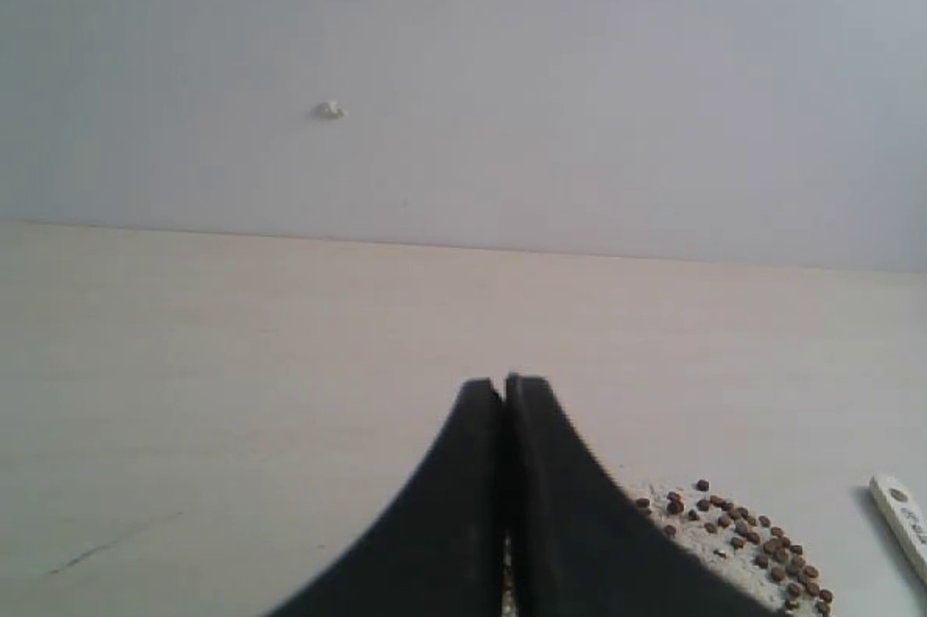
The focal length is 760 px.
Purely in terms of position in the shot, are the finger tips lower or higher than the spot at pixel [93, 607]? higher
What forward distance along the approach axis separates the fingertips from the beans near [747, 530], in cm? 28.1cm
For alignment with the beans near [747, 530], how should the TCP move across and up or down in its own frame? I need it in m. 0.153m right, then 0.269m down
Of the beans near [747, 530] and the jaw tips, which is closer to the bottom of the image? the beans near [747, 530]
